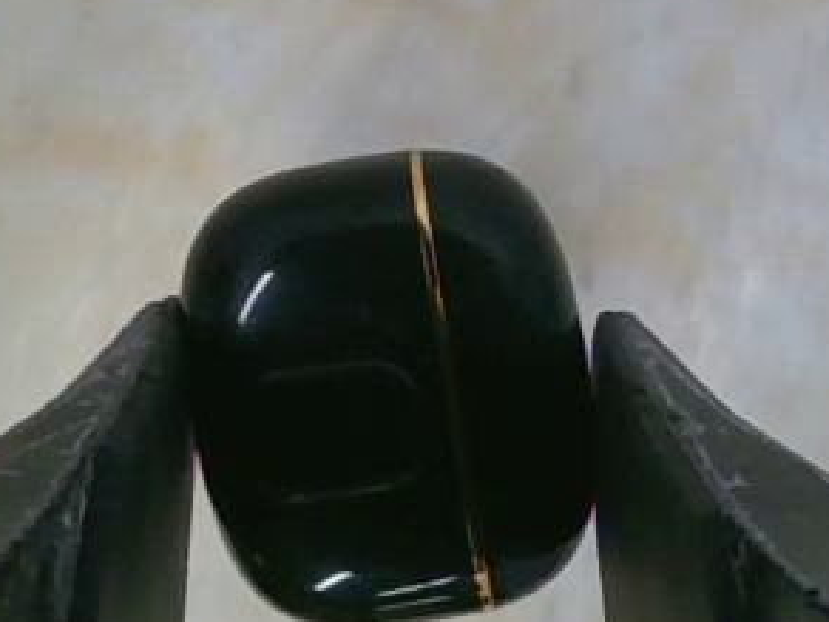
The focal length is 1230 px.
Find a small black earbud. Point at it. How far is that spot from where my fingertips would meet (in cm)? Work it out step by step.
Where the fingertips would meet: at (408, 340), depth ≈ 14.9 cm
Small black earbud: at (376, 291), depth ≈ 12.9 cm
Forward = object depth − fingertip depth = 12.9 − 14.9 = -2.0 cm
Right of the fingertips ≈ -0.3 cm
Down from the fingertips ≈ -0.8 cm
Total distance = √(forward² + right² + down²) = √((-2.0)² + (-0.3)² + (-0.8)²) = 2.2 cm
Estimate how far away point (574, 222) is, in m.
0.208
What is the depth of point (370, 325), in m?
0.129
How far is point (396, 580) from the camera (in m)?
0.131
